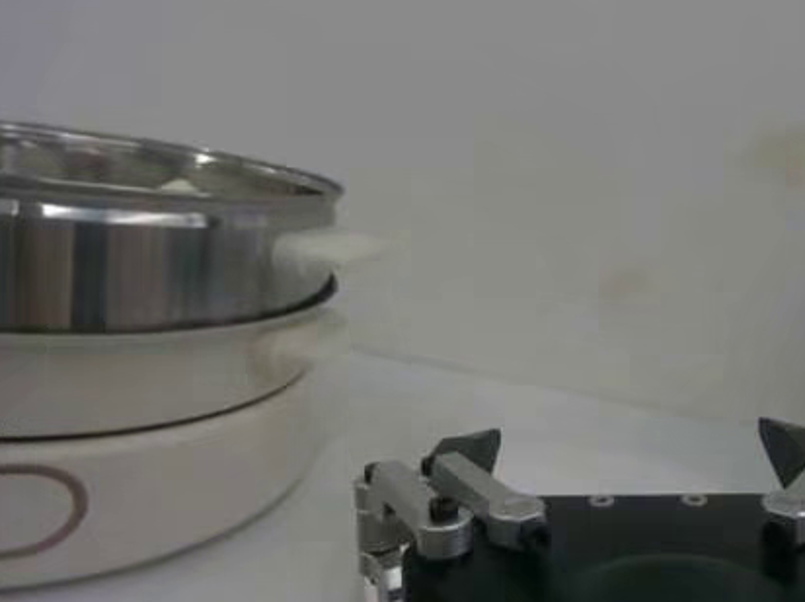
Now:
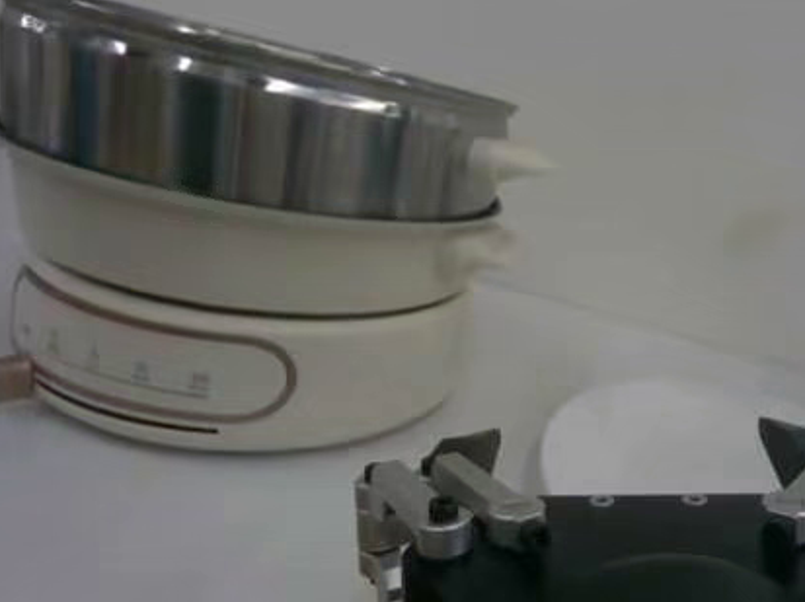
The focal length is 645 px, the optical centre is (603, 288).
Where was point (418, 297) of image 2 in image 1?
[242, 397]
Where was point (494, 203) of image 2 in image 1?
[328, 285]
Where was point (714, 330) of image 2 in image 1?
[600, 383]
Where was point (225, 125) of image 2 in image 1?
out of view
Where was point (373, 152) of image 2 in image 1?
[177, 264]
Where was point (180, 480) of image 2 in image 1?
out of view
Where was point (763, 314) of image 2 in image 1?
[646, 364]
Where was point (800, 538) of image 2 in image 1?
on the gripper
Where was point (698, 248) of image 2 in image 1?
[578, 304]
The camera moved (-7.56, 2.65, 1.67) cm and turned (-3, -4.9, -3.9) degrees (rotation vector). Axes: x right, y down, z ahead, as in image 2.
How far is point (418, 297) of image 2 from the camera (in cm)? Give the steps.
In image 1: (242, 397)
Lens distortion: small
Without the rotation = (242, 397) rotated by (3, 4.9, 3.9) degrees = (308, 337)
Disparity in x = 308 - 418 = -110 px
Pixels from centre = 308 - 603 = -295 px
Depth = (focal length * move right - pixels from centre * move ahead) / disparity = (645 * (-7.56) - (-295) * 1.67) / (-110) = (-4876.2 - (-492.65)) / (-110) = -4383.55 / (-110) = 39.9 cm
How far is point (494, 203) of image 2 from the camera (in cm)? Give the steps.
In image 1: (328, 285)
Lens distortion: small
Without the rotation = (328, 285) rotated by (3, 4.9, 3.9) degrees = (392, 236)
Disparity in x = 392 - 494 = -102 px
Pixels from centre = 392 - 603 = -211 px
Depth = (focal length * move right - pixels from centre * move ahead) / disparity = (645 * (-7.56) - (-211) * 1.67) / (-102) = (-4876.2 - (-352.37)) / (-102) = -4523.83 / (-102) = 44.4 cm
